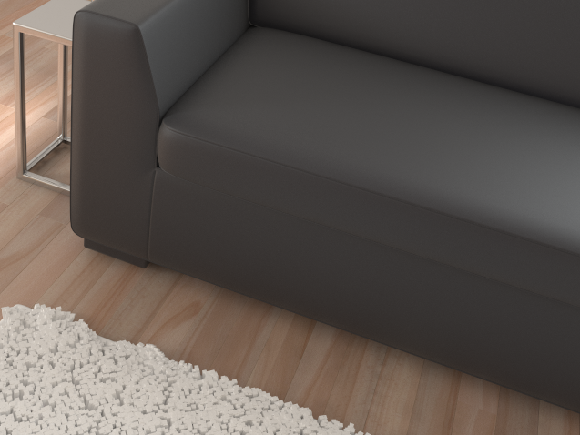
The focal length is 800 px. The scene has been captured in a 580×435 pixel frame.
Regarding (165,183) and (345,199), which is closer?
(345,199)

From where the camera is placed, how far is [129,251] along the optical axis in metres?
1.91

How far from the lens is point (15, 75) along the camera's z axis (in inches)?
77.8

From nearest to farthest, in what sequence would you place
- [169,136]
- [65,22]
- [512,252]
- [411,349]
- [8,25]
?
[512,252] < [169,136] < [411,349] < [65,22] < [8,25]

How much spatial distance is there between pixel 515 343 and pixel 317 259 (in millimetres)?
434

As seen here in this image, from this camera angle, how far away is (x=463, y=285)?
1660 mm

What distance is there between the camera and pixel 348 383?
1791mm

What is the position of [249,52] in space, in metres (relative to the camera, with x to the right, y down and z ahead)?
(-0.10, -0.41, 1.94)

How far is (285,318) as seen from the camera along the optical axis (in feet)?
6.29

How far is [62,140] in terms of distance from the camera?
2.31 metres

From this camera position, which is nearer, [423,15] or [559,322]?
[559,322]

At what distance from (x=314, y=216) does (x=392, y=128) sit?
27 cm

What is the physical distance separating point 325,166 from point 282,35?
586 millimetres

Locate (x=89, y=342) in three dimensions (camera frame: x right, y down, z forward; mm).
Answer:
(-424, 262, 1723)

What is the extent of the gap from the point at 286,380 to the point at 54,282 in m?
0.59

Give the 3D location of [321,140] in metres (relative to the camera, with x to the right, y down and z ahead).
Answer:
(0.07, -0.16, 1.65)

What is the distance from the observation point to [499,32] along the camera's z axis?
194 cm

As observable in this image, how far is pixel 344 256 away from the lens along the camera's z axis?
1711 millimetres

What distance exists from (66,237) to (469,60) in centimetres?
110

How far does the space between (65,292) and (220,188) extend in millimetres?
477

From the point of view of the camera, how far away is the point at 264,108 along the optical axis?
172 cm

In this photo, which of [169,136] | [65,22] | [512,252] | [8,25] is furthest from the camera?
[8,25]

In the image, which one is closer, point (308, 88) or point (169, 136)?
point (169, 136)
